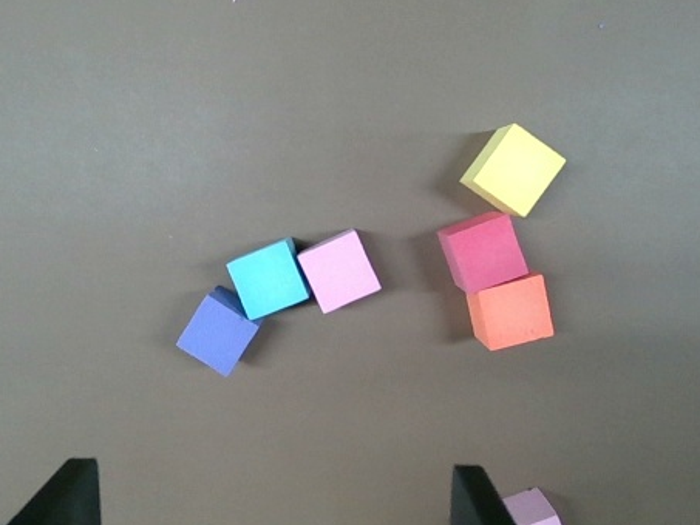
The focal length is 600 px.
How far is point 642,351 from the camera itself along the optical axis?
2.102 ft

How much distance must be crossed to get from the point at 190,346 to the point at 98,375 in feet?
0.46

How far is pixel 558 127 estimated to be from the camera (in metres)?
0.61

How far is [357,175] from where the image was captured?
611 mm

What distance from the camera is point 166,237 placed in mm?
610

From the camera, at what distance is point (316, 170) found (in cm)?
60.9

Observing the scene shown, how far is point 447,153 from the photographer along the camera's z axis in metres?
0.61

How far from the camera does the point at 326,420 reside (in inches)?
25.12

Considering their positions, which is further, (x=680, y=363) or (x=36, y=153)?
(x=680, y=363)

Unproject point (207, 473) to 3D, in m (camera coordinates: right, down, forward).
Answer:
(-0.155, 0.230, 0.640)

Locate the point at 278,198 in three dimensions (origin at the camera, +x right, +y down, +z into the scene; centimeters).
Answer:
(-7.3, -6.5, 61.0)

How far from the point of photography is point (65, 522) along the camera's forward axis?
0.13m

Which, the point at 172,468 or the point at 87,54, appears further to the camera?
the point at 172,468

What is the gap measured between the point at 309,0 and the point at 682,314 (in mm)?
496

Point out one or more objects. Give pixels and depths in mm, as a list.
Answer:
- crimson block (482,252): 563 mm

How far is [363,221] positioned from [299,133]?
0.11 m

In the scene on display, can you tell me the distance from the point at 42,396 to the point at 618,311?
61.8cm
